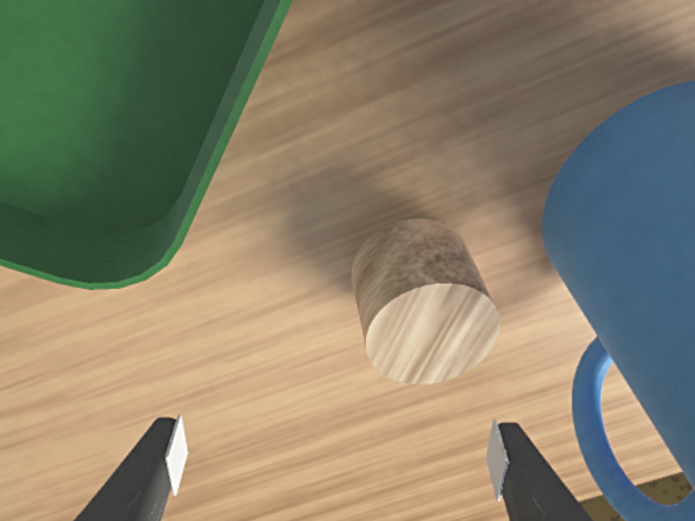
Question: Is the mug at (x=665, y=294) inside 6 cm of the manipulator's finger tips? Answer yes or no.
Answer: No

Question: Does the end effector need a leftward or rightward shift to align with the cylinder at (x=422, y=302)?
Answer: Right

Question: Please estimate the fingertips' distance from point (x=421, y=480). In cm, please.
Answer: 16.3 cm

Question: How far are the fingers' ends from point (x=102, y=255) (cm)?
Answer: 9.2 cm

